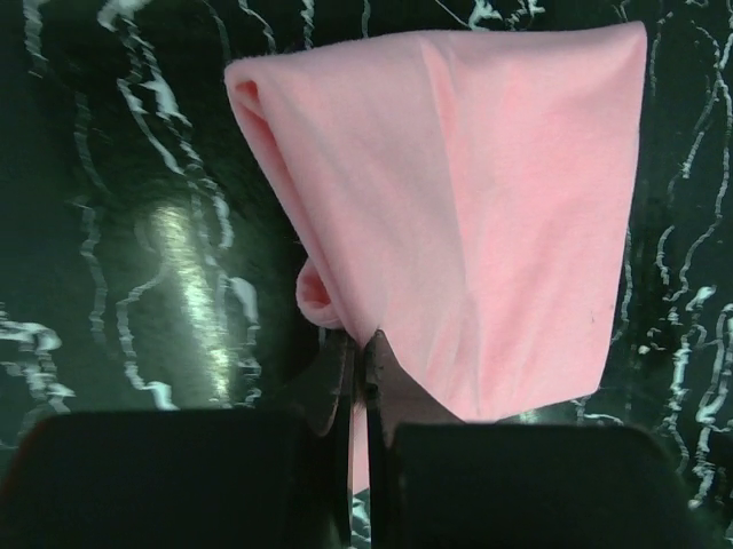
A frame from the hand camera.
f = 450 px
Need the closer of the point at 326,126 and the point at 613,85 to the camera.
Answer: point at 326,126
The point at 213,198 is how far from the camera? In centimeters, please. Leave out the unit.
Answer: 21.4
Is the camera more than 3 centimeters away from the point at 332,502? Write 1 for yes and 0 for no.
Answer: 1
Which one is deeper in the image, the point at 633,214 or the point at 238,141?
Answer: point at 633,214
Compute the depth of the point at 649,460 in camera coordinates. In centimeters, please. Leave out the unit.
Answer: 3.2
The point at 332,502 is how far from the point at 633,214? In centimeters, please. Leave out the unit.
Answer: 27.9
